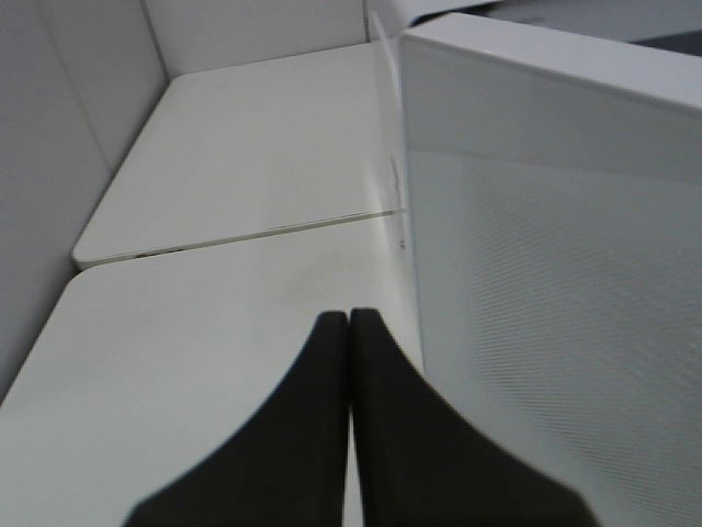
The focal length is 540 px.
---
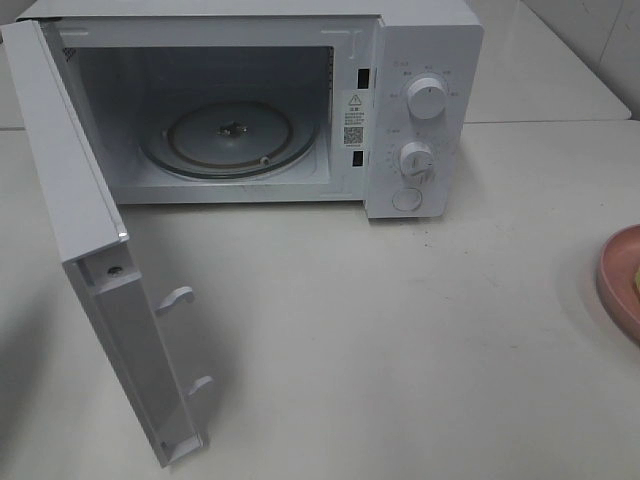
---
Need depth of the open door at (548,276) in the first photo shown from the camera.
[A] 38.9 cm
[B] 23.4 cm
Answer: B
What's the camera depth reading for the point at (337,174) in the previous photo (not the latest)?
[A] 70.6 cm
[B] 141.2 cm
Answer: A
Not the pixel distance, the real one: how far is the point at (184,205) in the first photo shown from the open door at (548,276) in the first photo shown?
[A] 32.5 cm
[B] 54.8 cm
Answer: B
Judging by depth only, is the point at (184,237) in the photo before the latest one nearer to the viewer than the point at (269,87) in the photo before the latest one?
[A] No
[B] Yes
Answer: B
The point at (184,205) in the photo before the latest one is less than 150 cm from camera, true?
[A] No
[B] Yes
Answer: B
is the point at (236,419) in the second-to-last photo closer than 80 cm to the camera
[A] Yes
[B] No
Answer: A
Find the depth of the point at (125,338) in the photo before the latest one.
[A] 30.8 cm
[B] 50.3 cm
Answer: B
